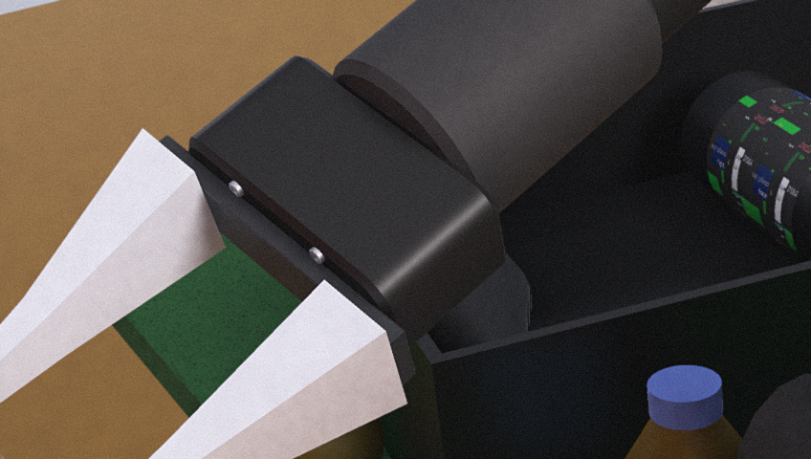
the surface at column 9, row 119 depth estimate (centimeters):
418
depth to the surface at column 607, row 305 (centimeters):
102
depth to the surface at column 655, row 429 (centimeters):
67
